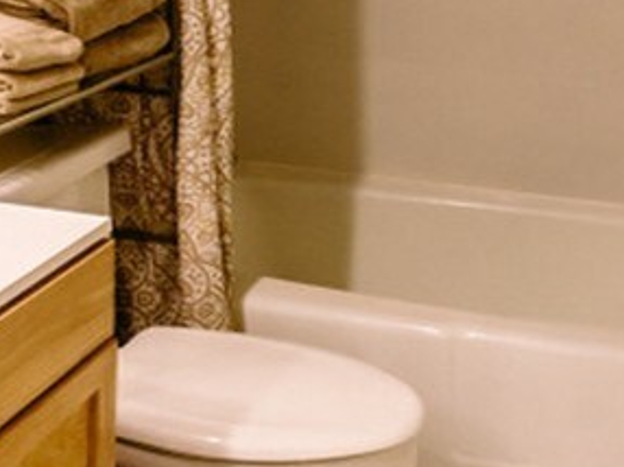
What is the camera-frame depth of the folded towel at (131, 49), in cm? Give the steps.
Edge pixels: (84, 69), (169, 29)
True size parallel to the image plane ≈ 15.5 cm
Size in the image = √((169 - 84)² + (69 - 29)²) = 94 px
Focal length ≈ 1300 px
Distance = focal length × true size / size in the image = 1300 × 15.5 / 94 = 214.4 cm
